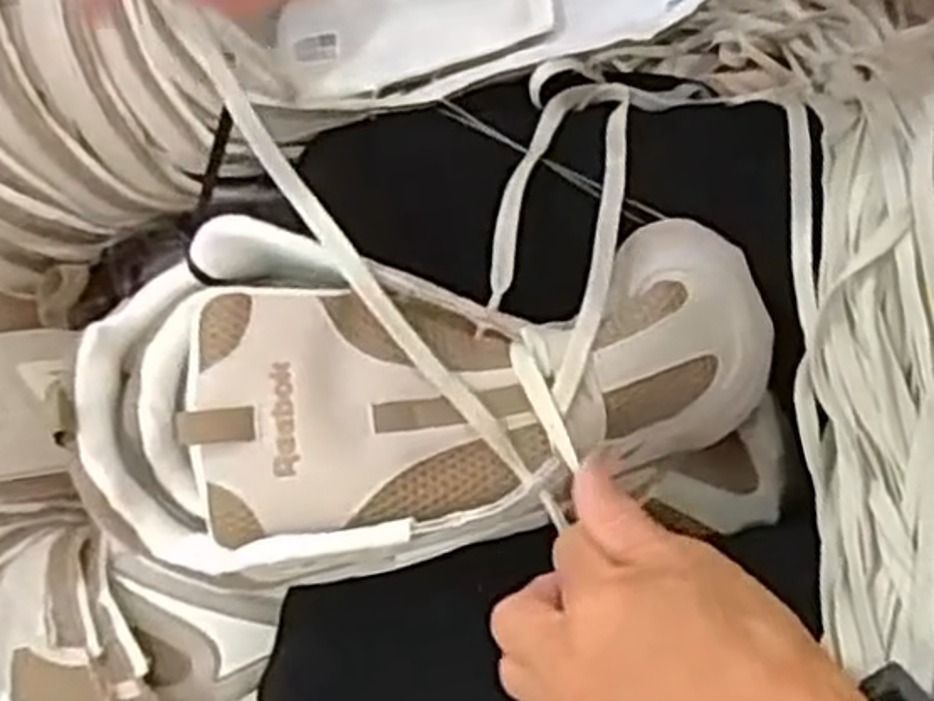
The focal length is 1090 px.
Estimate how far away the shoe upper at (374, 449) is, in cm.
42.1
